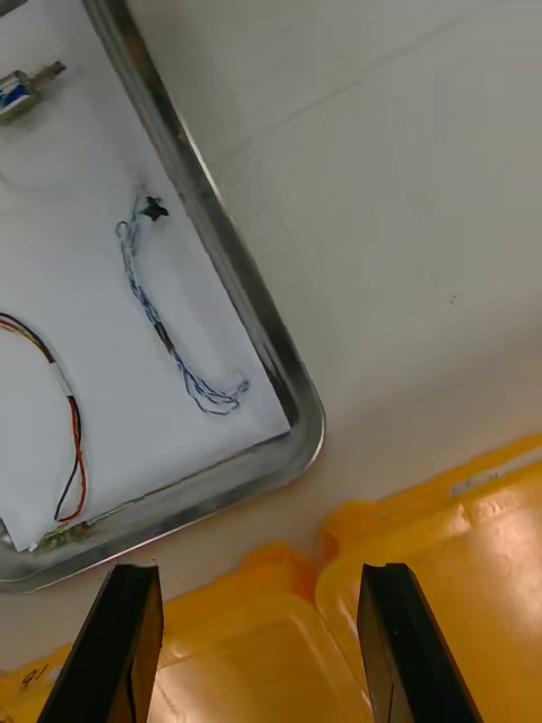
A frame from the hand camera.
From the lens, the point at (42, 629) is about 32.8 centimetres away.
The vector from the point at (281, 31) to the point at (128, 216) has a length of 13.9 centimetres.
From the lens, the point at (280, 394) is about 28.1 centimetres away.
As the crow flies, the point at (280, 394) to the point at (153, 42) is 22.3 centimetres.
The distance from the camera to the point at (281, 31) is 25.4 centimetres.
